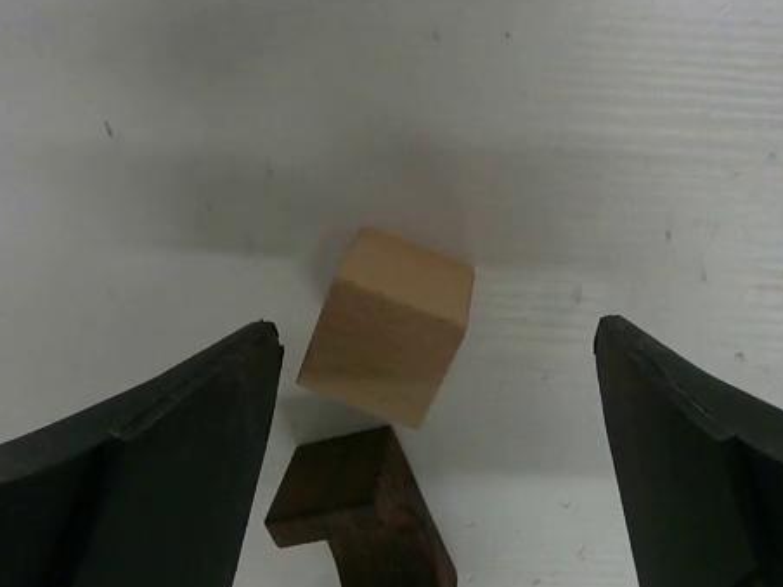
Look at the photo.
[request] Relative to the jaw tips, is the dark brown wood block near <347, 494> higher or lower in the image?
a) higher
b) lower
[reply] b
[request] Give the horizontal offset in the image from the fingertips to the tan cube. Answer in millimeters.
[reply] 8 mm to the left.
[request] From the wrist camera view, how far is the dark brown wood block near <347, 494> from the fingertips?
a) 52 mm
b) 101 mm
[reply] a
